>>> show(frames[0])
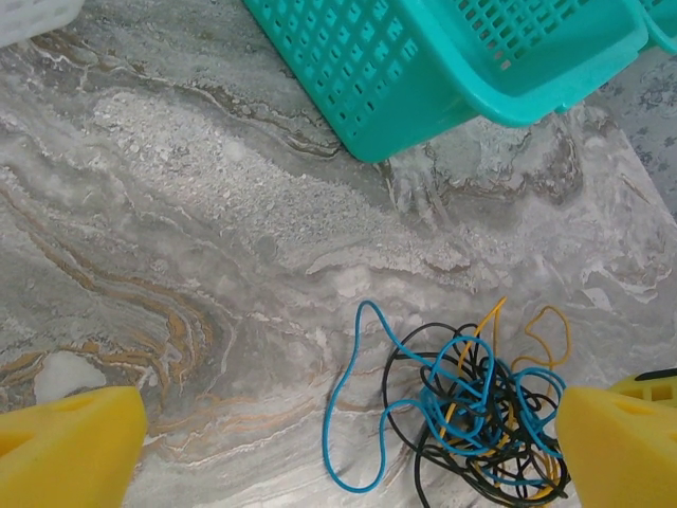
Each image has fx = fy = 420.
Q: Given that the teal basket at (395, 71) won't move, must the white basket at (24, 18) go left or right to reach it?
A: right
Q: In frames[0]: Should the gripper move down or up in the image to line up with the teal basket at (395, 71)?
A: up
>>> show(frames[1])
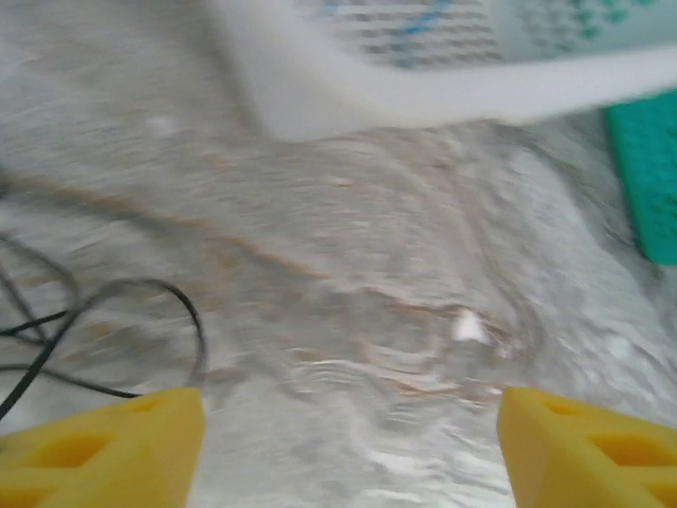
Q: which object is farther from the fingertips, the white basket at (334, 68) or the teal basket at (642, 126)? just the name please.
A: teal basket
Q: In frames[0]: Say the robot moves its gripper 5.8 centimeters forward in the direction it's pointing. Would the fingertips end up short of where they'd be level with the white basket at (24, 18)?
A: yes
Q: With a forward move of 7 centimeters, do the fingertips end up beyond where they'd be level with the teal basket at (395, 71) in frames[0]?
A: no
